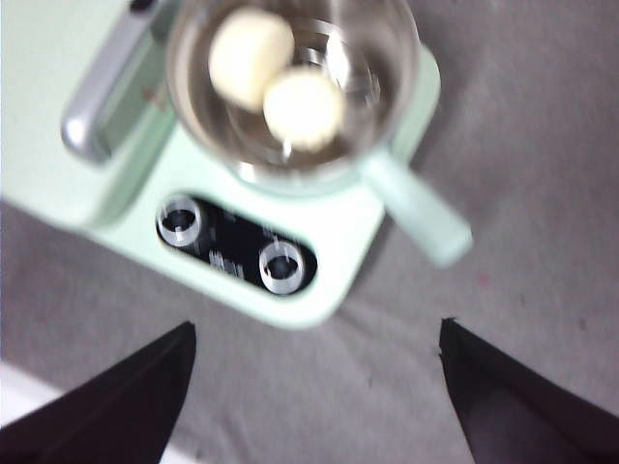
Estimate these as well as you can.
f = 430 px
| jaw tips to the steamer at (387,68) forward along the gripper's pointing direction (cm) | 20 |
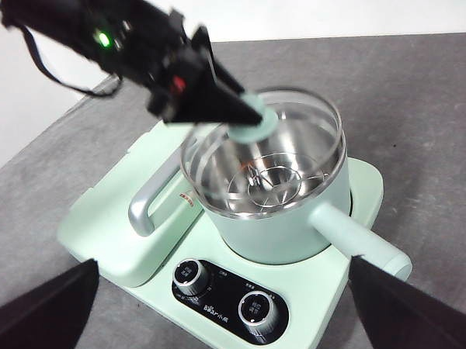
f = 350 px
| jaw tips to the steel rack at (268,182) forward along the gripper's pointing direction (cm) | 22 |
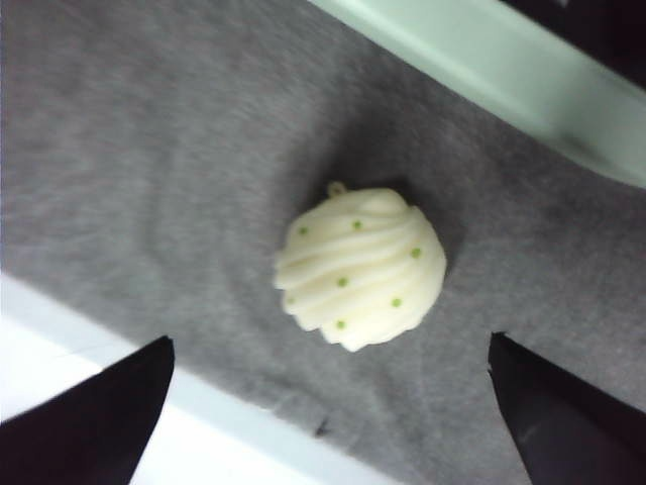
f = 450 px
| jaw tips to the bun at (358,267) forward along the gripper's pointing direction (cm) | 3 |
